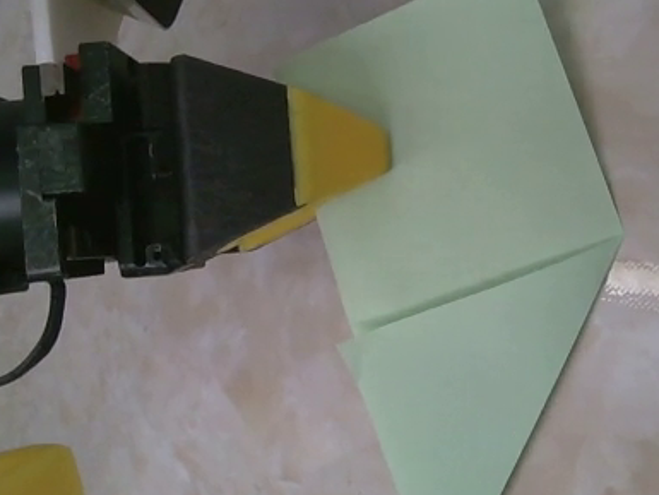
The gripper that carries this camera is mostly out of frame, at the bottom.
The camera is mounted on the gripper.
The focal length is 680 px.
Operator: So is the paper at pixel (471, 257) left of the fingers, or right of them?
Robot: right
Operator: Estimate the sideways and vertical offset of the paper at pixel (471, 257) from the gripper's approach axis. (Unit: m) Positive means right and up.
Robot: 0.022, -0.036
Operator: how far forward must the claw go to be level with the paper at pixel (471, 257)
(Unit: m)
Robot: 0.130
